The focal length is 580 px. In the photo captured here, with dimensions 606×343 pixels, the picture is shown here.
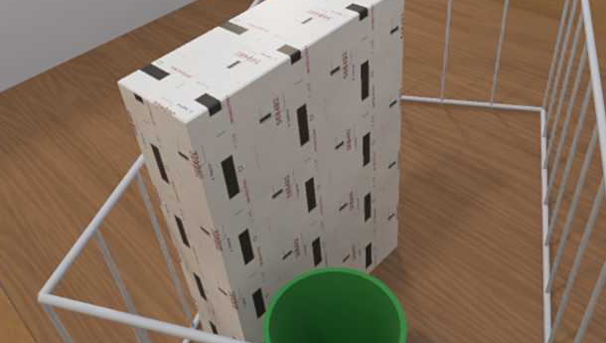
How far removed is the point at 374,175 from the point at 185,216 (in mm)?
142

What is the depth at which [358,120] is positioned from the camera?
0.354 m

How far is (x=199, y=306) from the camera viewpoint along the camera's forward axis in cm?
40.0

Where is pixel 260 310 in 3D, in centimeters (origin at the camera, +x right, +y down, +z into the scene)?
(-2.7, 8.7, 36.3)

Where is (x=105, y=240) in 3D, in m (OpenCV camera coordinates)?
(-0.177, 0.062, 0.512)

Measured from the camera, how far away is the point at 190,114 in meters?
0.253

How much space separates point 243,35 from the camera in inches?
11.90

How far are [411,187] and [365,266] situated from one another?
111 millimetres

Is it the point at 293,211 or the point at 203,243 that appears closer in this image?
the point at 203,243

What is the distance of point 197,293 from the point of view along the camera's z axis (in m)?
0.385

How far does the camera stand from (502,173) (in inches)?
21.00

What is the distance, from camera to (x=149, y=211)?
0.348 metres

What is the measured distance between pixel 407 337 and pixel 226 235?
0.183 meters

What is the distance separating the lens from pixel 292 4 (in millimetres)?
324

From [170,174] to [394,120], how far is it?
16.2cm
